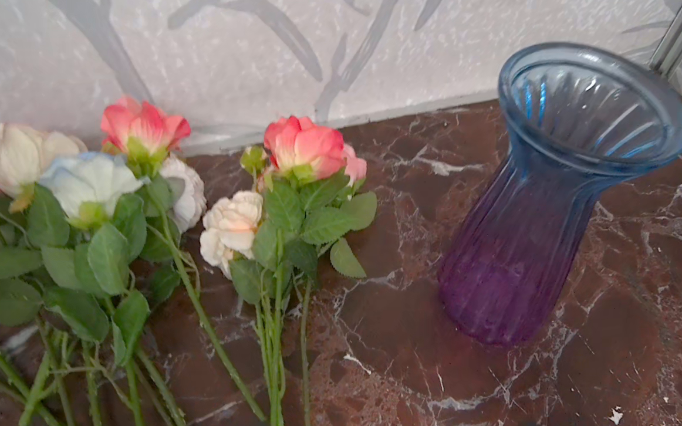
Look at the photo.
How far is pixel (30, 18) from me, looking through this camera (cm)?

40.7 centimetres

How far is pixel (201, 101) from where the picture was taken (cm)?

50.3 centimetres

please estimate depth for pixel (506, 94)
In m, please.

0.203 metres

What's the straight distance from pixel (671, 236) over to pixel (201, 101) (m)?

0.571 metres

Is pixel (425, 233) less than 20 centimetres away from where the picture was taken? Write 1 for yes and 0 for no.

0

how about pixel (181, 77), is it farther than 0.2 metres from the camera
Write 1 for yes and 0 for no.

1

